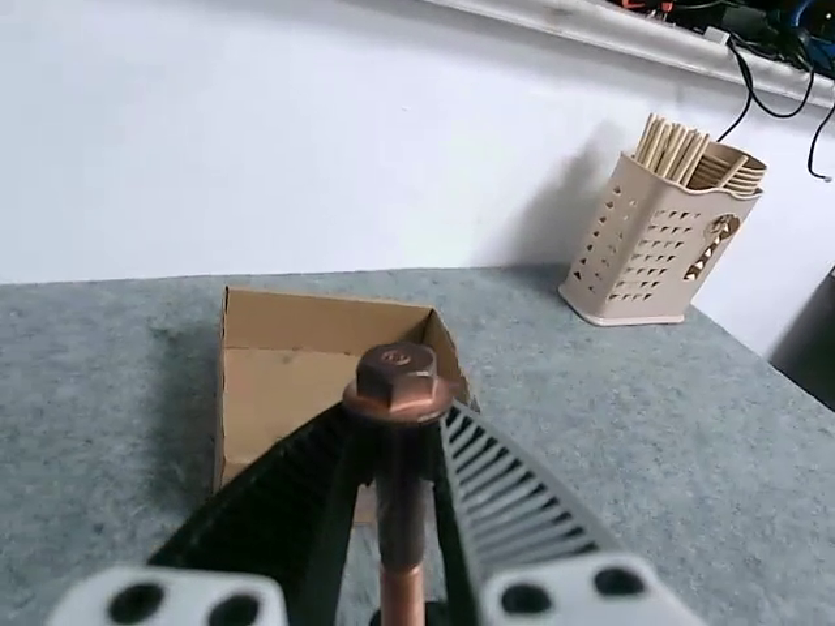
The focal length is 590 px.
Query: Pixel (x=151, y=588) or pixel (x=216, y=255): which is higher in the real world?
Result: pixel (x=151, y=588)
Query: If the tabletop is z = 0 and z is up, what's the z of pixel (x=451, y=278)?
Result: roughly 0.0 cm
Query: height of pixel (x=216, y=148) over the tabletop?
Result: roughly 11.0 cm
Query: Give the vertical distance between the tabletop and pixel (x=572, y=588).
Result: roughly 21.7 cm
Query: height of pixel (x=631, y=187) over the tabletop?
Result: roughly 13.4 cm
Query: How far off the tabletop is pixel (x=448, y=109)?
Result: roughly 16.0 cm
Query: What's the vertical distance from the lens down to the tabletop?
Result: roughly 27.9 cm
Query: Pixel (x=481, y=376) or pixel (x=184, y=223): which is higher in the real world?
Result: pixel (x=184, y=223)
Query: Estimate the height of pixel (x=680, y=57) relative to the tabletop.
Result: roughly 24.4 cm
